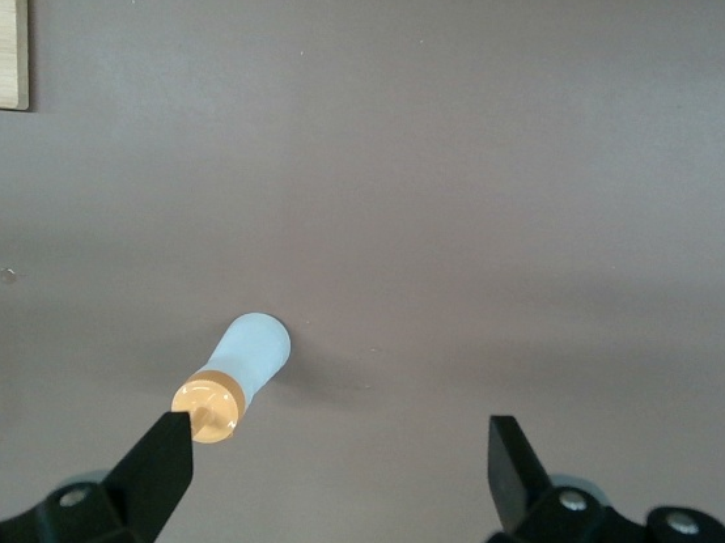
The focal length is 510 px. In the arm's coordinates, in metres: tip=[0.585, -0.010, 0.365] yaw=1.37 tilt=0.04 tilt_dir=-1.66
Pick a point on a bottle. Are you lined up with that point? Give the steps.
Bottle: at (253, 350)
Going straight down, the gripper lands at: (377, 257)
Gap right in the picture ≈ -0.113 m
Gap up in the picture ≈ -0.073 m
Picture right, in the arm's axes = (cos(yaw), sin(yaw)) = (cos(1.37), sin(1.37)) = (0.199, 0.980)
Picture up, in the arm's axes = (-sin(yaw), cos(yaw)) = (-0.980, 0.199)
Move = gap right × picture right + gap up × picture up = -0.113 × (0.199, 0.980) + (-0.073) × (-0.980, 0.199) = (0.049, -0.125) m
Goal = tip + move = (0.585, -0.010) + (0.049, -0.125) = (0.634, -0.135) m
Length of the move = √(0.049² + (-0.125)²) = 0.134 m
Lined up (within 0.02 m)? 0.134 ≥ 0.02, so no
